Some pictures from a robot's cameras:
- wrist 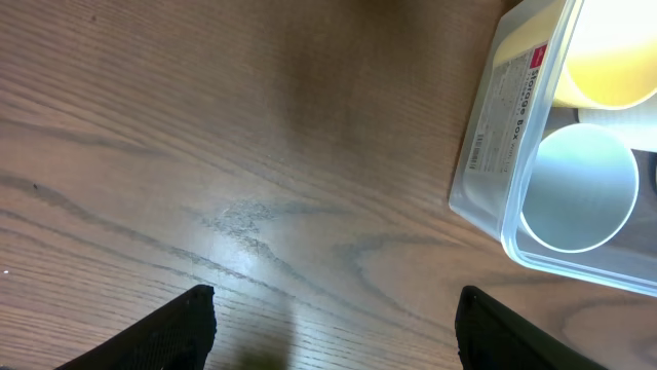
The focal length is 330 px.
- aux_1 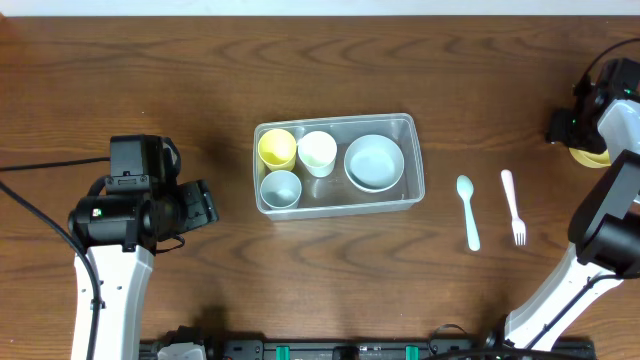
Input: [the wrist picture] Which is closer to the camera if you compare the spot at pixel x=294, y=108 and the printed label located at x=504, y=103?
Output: printed label located at x=504, y=103
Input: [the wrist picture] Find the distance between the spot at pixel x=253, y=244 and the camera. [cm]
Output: 26.5
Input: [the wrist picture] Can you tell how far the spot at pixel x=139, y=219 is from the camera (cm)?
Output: 25.3
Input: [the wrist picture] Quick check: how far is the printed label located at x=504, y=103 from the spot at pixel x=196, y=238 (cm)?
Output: 24.0
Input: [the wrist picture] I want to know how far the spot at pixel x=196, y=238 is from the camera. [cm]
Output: 26.0
